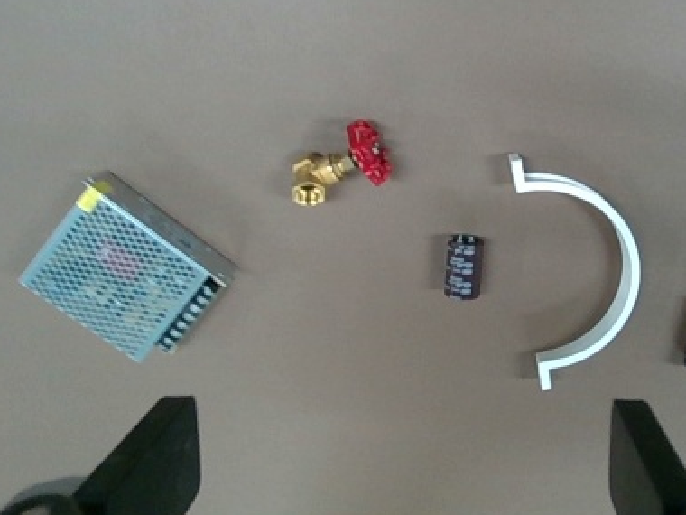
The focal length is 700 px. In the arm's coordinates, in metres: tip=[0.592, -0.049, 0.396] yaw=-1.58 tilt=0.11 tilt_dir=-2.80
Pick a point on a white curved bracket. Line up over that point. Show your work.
White curved bracket: at (609, 326)
Where the gripper would land: (416, 156)
Gap right in the image: about 0.154 m
Gap up in the image: about -0.143 m
Image right, in the arm's axes = (cos(yaw), sin(yaw)) = (cos(-1.58), sin(-1.58)) = (-0.009, -1.000)
Image up, in the arm's axes = (-sin(yaw), cos(yaw)) = (1.000, -0.009)
Move = gap right * image right + gap up * image up = 0.154 * (-0.009, -1.000) + (-0.143) * (1.000, -0.009) = (-0.144, -0.153) m
New position = tip + move = (0.592, -0.049) + (-0.144, -0.153) = (0.448, -0.202) m
Length of the move = sqrt((-0.144)^2 + (-0.153)^2) = 0.210 m
Lined up to begin with (within 0.02 m)? 0.210 >= 0.02, so no
